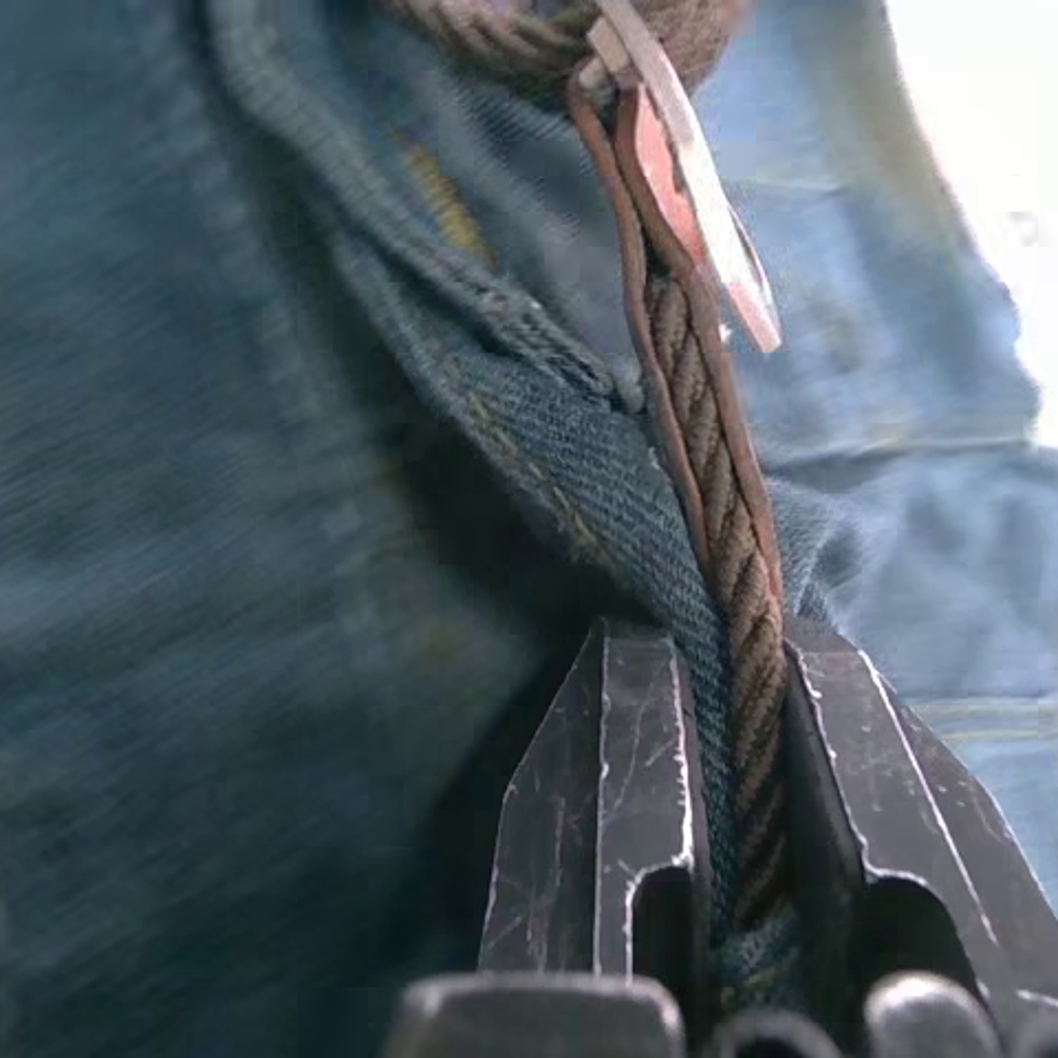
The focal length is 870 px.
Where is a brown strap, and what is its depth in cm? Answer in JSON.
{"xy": [673, 307], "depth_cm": 9.0}
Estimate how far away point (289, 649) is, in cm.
9.0
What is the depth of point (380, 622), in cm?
9.5
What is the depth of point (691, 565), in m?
0.084
